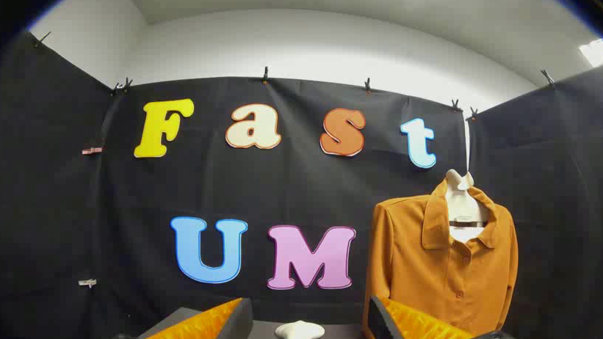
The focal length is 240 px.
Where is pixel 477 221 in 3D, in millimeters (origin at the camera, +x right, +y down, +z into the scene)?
(400, 121, 431)

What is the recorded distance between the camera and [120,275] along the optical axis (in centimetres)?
76.4

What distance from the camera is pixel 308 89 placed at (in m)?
1.11

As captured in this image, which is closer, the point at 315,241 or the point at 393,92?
the point at 315,241

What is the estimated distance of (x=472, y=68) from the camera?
1402 mm

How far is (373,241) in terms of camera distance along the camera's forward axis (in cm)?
45.7

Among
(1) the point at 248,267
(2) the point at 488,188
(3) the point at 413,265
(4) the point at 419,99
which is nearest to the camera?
(3) the point at 413,265

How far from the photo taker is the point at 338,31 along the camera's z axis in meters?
1.31

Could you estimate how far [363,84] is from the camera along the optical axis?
1192 millimetres

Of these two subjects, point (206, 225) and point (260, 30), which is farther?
point (260, 30)

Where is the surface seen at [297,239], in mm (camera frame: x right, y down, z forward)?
(-16, 323, 931)

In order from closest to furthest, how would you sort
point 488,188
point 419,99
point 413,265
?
point 413,265, point 488,188, point 419,99

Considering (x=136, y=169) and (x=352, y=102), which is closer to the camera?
(x=136, y=169)

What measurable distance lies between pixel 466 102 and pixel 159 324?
196.7cm

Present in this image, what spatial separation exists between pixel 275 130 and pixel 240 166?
0.23 m

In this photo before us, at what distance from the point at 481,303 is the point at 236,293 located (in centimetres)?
88.4

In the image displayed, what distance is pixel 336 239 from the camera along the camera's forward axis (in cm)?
94.8

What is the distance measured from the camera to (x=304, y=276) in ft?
2.93

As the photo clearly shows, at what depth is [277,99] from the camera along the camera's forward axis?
3.535ft

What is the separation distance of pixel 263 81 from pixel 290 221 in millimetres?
767

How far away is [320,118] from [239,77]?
0.47 metres

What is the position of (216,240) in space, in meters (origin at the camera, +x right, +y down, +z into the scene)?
(-0.347, 0.317, 0.885)

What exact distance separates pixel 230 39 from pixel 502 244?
163.3 centimetres
